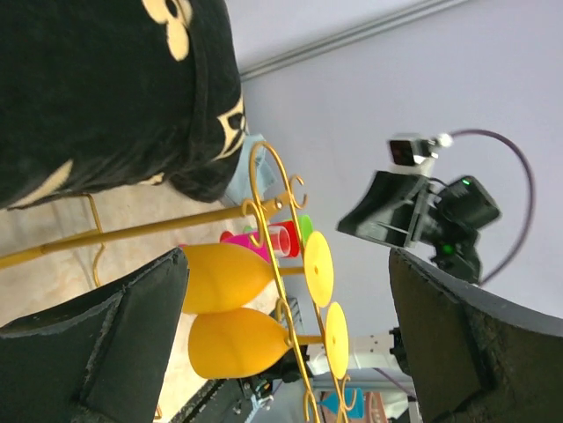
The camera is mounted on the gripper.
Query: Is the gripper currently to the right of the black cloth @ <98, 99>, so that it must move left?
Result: yep
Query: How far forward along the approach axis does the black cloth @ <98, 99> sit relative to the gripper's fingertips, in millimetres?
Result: It's 199 mm.
